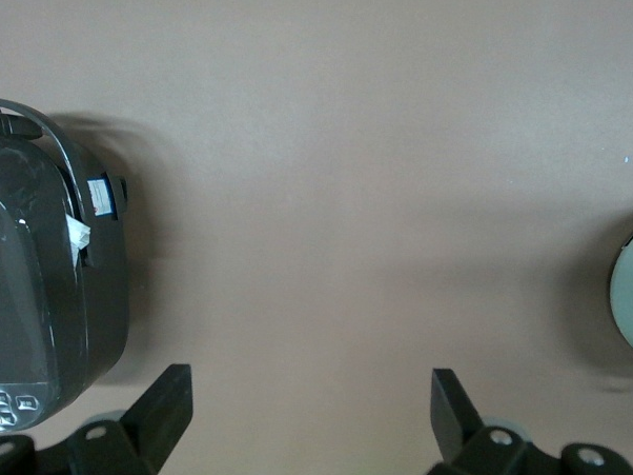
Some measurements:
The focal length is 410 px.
Question: Compute the distance between the fingertips and the big black cooker at pixel (50, 294). Reply in plain English.
Answer: My estimate: 42.4 cm.

